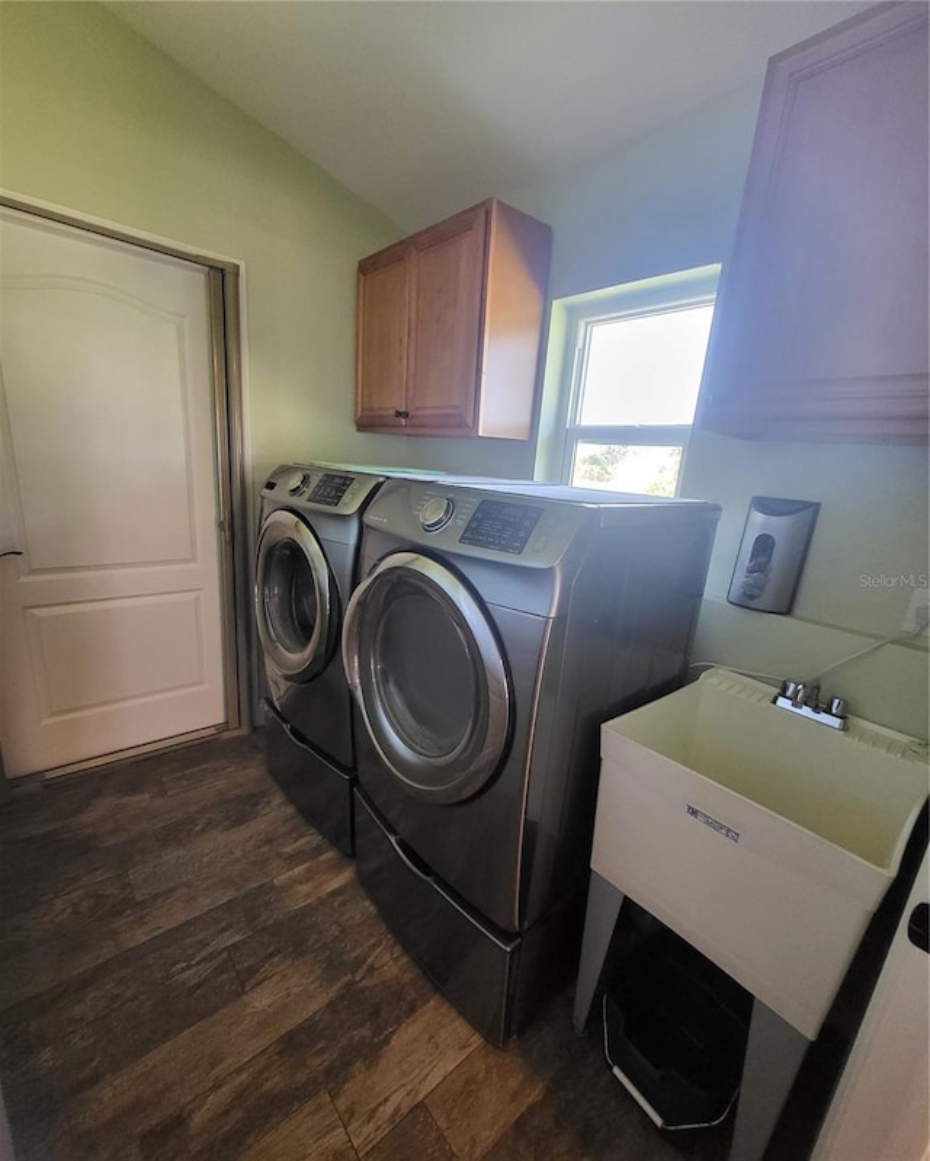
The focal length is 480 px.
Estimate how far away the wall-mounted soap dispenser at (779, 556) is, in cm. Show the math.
Edges: (786, 498), (758, 612)
Actual span ~ 31.1 cm
Span in the image = sqrt((786 - 758)**2 + (612 - 498)**2) = 117 px
Depth = focal length * actual span / span in the image = 480 * 31.1 / 117 = 127.6 cm
